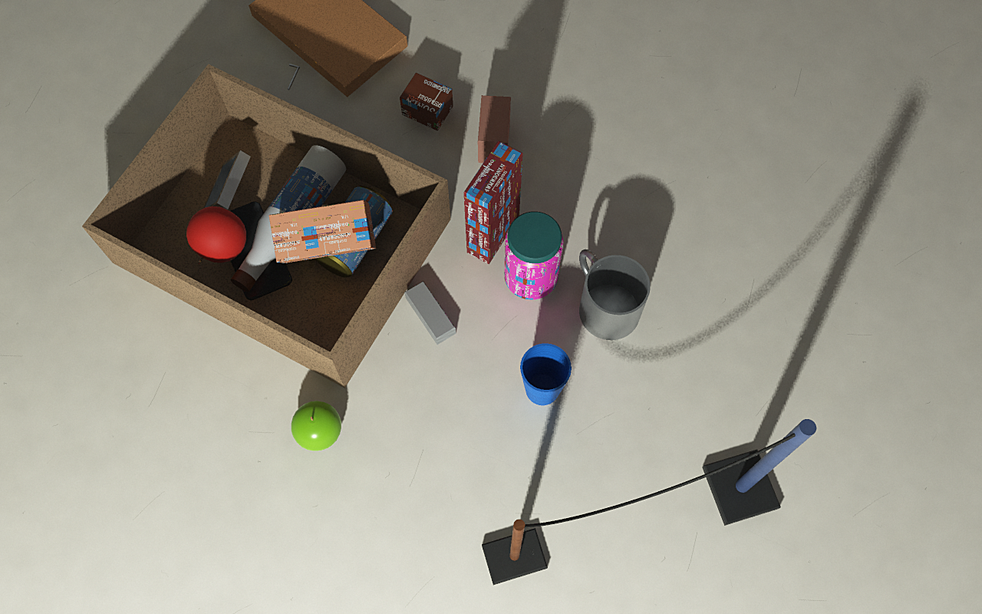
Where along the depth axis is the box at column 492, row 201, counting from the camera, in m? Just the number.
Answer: 1.31
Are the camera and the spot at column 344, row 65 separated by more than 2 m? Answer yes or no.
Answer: no
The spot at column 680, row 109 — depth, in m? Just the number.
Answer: 1.57
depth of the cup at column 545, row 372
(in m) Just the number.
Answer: 1.39
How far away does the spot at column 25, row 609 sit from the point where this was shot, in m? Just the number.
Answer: 1.29
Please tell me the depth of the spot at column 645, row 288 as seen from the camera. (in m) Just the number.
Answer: 1.37
